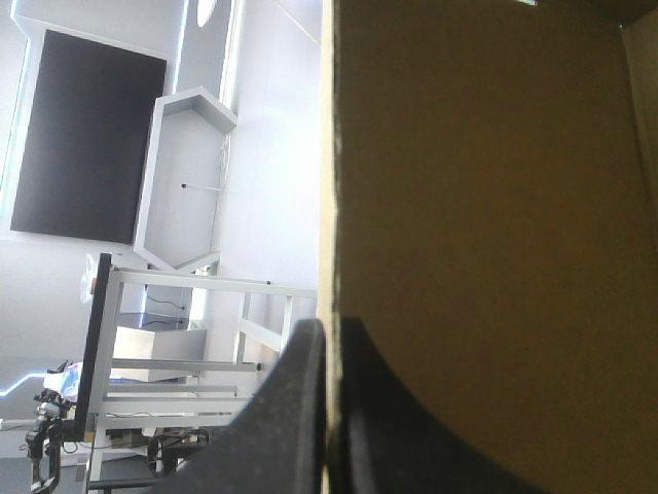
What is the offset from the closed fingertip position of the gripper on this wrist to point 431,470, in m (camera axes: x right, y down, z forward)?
(0.011, -0.002, -0.058)

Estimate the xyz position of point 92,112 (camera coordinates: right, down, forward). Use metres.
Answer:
(-1.784, -0.835, 3.929)

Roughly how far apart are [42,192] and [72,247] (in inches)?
17.55

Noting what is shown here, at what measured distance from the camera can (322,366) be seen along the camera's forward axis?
0.10m

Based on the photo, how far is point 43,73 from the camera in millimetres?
3851

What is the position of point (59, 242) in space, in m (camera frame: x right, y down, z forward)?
(-1.915, 0.150, 3.697)

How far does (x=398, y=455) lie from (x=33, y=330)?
13.296 ft

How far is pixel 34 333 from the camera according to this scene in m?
3.51

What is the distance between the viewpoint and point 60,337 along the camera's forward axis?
11.685ft

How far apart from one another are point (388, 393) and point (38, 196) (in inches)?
163.96

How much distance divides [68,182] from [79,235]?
40.0 cm

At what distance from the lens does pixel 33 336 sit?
3.51m

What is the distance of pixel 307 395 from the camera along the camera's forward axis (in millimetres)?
84

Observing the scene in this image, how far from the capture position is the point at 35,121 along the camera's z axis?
376.4 centimetres

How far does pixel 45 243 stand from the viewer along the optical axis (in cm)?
366.7

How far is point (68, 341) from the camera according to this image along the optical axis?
3575mm

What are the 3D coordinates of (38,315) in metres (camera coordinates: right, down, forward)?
(-1.975, 0.648, 3.544)

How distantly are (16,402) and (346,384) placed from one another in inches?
159.76

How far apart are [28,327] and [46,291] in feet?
0.86
